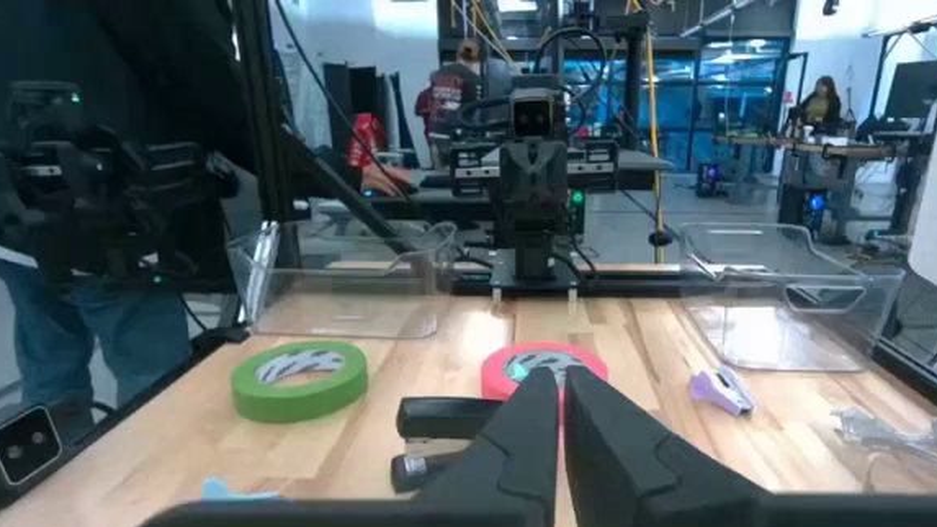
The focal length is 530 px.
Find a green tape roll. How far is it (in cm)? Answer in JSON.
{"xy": [273, 403], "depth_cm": 44.9}
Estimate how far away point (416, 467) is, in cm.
37.3
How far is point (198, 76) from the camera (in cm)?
80.2
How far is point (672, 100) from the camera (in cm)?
557.7
